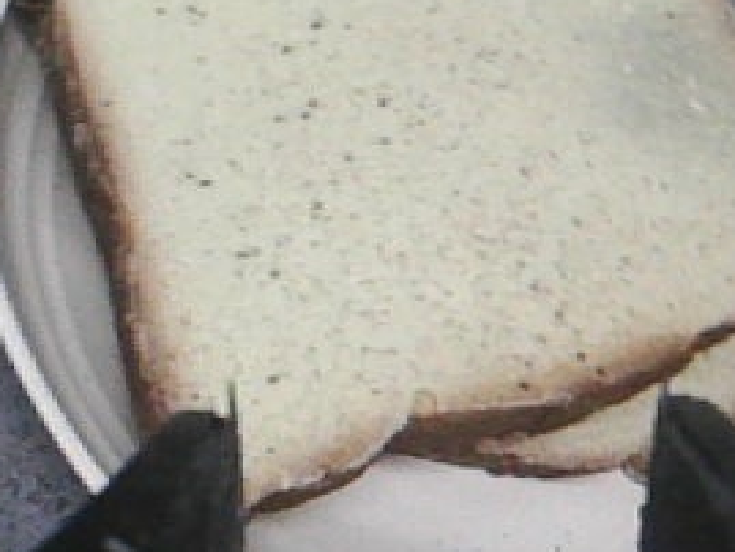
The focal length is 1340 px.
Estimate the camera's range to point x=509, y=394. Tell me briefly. Around 23.5 cm.
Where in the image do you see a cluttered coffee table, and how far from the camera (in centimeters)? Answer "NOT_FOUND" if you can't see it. NOT_FOUND
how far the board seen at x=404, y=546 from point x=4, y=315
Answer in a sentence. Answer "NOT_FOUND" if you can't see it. NOT_FOUND
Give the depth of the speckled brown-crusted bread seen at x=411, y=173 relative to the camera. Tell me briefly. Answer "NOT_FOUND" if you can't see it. 24.3 cm from the camera.
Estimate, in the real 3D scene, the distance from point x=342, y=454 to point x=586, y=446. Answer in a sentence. I get 6.7 cm.
